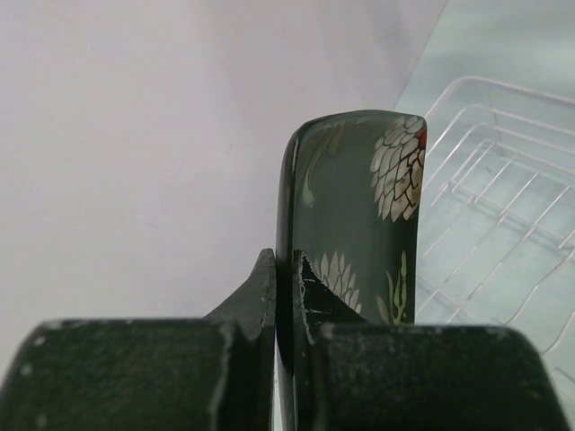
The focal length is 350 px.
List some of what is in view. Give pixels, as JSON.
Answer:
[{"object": "plate", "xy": [352, 215]}]

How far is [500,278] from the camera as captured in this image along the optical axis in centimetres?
35.8

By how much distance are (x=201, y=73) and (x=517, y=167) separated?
34.8cm

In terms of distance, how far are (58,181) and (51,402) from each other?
31.5cm

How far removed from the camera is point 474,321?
0.36m

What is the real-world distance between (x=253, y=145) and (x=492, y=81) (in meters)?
0.31

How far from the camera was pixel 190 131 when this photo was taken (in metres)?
0.36

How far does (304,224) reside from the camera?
150 millimetres

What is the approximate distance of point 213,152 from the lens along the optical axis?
377 millimetres

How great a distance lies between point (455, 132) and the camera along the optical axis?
0.46 metres

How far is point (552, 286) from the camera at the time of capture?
0.33 m

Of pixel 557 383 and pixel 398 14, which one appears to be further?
pixel 398 14

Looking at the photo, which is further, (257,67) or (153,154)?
(257,67)

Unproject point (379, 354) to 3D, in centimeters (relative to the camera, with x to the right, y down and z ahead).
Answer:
(0.9, 1.4, 3.5)

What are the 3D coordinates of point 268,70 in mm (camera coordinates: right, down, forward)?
(-26, -152, 395)

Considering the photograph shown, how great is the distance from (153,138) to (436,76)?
396 mm

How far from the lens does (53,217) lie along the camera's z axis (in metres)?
0.30
